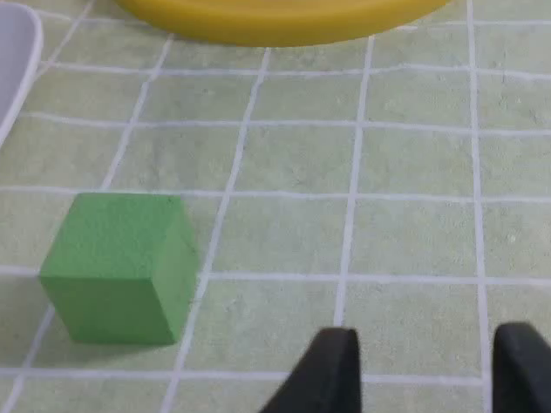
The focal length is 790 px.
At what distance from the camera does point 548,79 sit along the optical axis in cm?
34.3

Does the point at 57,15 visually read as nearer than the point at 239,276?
No

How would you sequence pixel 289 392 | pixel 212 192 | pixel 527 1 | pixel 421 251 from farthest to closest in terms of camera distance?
1. pixel 527 1
2. pixel 212 192
3. pixel 421 251
4. pixel 289 392

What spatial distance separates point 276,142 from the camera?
1.091ft

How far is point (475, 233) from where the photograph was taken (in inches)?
11.17

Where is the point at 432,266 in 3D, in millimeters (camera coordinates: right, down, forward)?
(55, 21, 275)

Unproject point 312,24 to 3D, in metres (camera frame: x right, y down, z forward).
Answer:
(0.017, -0.087, 0.376)

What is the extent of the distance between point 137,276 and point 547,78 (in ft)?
0.68

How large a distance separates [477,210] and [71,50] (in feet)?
0.70

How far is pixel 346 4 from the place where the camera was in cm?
37.6

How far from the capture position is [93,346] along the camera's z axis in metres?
0.27

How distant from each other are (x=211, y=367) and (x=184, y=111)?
0.13 m

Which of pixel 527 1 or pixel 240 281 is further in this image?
pixel 527 1

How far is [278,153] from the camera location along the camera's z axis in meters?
0.33

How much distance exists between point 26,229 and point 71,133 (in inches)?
2.18

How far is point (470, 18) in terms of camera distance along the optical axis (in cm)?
38.4

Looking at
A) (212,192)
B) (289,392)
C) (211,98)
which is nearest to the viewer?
(289,392)

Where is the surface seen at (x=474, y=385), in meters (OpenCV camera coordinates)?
(0.061, 0.055, 0.240)

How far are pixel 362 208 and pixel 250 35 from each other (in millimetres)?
126

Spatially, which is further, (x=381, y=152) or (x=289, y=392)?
(x=381, y=152)

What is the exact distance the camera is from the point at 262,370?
0.834 feet

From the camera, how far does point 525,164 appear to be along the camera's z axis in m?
0.31
